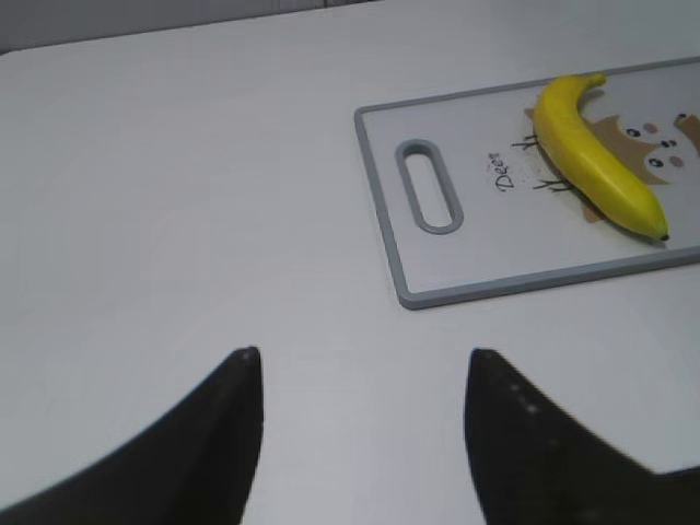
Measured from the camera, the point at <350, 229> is 0.440 metres away.
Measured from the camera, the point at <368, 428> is 0.339 metres away.
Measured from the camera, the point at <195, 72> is 0.589 metres away.
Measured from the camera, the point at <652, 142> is 0.474 metres away.
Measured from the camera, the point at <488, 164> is 0.468 metres away.
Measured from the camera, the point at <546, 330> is 0.375 metres away.
